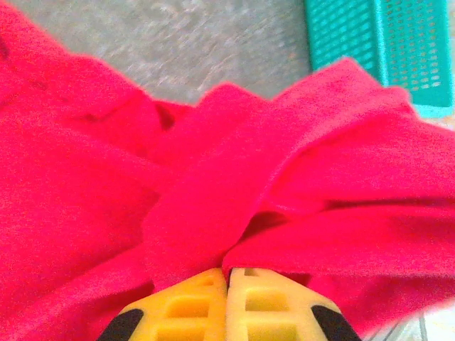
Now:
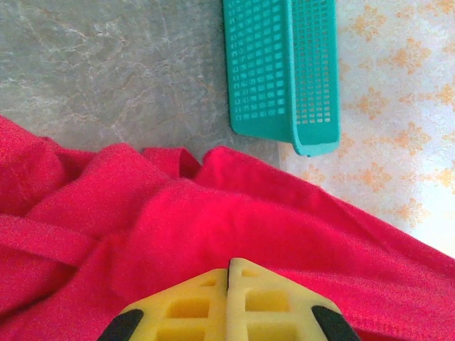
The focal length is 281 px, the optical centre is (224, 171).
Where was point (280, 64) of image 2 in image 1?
[365, 15]
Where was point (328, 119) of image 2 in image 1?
[437, 83]
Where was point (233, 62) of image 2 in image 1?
[315, 29]
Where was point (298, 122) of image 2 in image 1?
hidden
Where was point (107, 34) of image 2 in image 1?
[193, 9]
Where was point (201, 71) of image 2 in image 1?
[281, 40]
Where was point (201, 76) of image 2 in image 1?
[282, 45]
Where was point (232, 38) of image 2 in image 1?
[312, 5]
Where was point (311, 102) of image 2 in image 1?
[413, 67]
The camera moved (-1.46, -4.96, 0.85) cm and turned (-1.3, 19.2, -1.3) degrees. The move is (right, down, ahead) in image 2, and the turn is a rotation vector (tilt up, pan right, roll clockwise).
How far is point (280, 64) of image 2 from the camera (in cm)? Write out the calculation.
Match in image 1: (365, 15)
Lens distortion: small
Corrected for the turn = (365, 15) rotated by (1.3, -19.2, 1.3) degrees = (265, 25)
Parallax in y = 25 - 64 = -39 px
Pixels from centre = 25 - 171 = -146 px
Depth = (focal length * move down - pixels from centre * move ahead) / parallax = (281 * (-4.96) - (-146) * 0.85) / (-39) = (-1393.76 - (-124.1)) / (-39) = -1269.66 / (-39) = 32.6 cm
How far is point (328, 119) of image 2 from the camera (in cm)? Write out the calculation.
Match in image 1: (437, 83)
Lens distortion: small
Corrected for the turn = (437, 83) rotated by (1.3, -19.2, 1.3) degrees = (318, 94)
Parallax in y = 94 - 119 = -25 px
Pixels from centre = 94 - 171 = -77 px
Depth = (focal length * move down - pixels from centre * move ahead) / parallax = (281 * (-4.96) - (-77) * 0.85) / (-25) = (-1393.76 - (-65.45)) / (-25) = -1328.31 / (-25) = 53.1 cm
